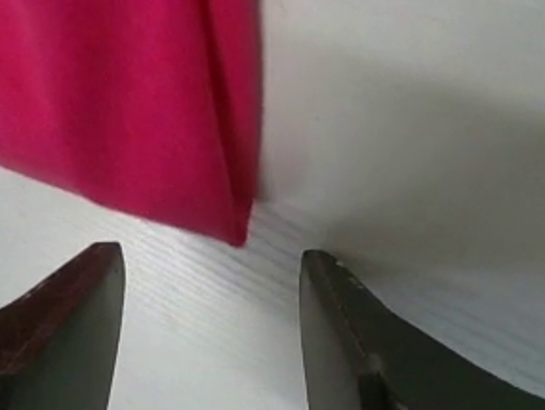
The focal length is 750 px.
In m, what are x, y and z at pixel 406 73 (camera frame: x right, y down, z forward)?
(0.020, -0.020, 0.114)

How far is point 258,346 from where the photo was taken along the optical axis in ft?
0.594

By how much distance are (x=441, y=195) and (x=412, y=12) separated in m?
0.031

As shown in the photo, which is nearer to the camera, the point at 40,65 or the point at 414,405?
the point at 414,405

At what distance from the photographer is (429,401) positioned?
2.99 inches

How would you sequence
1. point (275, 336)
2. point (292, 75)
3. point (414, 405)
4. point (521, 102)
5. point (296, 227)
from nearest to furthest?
point (414, 405) < point (521, 102) < point (292, 75) < point (296, 227) < point (275, 336)

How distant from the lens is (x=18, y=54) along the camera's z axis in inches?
5.66

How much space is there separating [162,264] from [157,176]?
4.4 cm

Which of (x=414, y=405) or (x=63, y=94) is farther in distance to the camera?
(x=63, y=94)

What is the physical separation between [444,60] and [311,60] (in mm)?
24

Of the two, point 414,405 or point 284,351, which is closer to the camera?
point 414,405

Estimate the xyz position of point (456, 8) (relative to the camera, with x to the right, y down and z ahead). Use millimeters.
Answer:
(25, -27, 104)

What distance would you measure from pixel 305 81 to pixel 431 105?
0.023 m

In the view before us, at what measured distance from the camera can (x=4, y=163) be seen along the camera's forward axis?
17.2cm

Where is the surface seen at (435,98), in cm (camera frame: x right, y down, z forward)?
(2.5, -1.6, 11.4)

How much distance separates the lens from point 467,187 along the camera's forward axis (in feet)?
0.392

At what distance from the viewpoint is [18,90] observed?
0.150 meters

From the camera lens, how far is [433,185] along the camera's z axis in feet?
0.405

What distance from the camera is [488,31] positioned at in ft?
0.338

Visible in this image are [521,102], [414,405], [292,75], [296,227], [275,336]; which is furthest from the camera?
[275,336]

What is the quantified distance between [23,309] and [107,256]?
0.124ft

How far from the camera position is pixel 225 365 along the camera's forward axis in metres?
0.195
